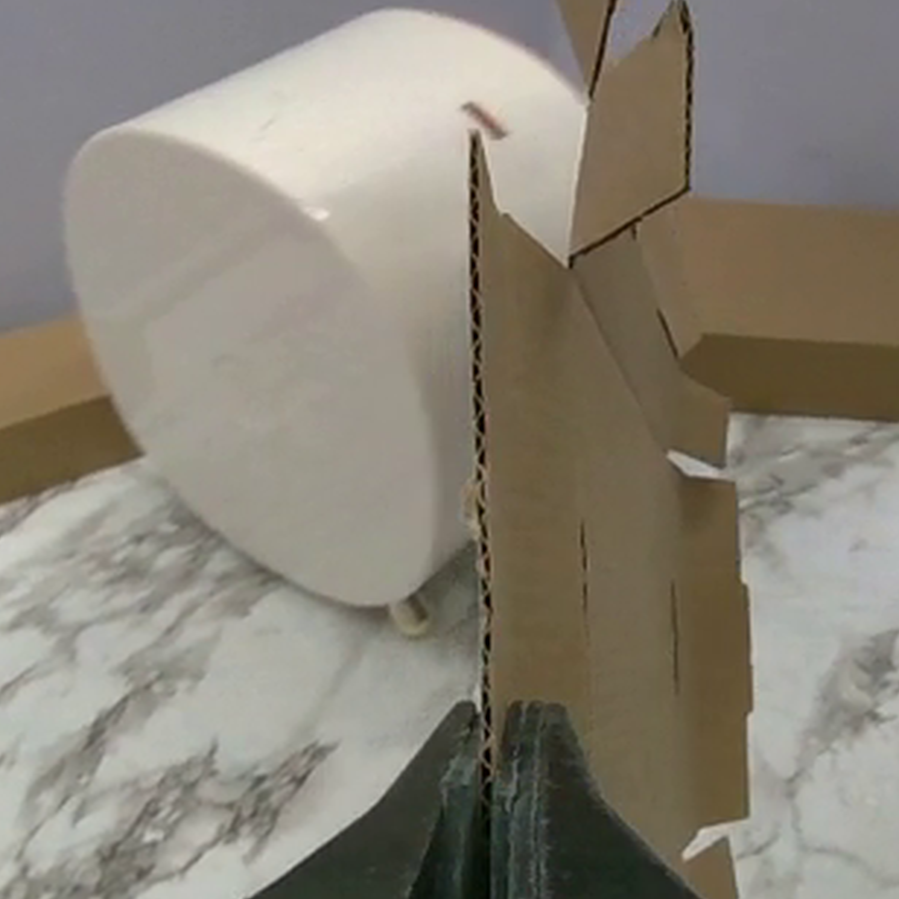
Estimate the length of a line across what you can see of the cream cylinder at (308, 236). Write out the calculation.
Physical size ≈ 26.8 cm
Edge pixels: (209, 522), (386, 12)
Size in pixels = sqrt((386 - 209)^2 + (522 - 12)^2) = 540 px
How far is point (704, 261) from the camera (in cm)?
77.5
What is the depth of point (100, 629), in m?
0.589
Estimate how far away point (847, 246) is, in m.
0.806
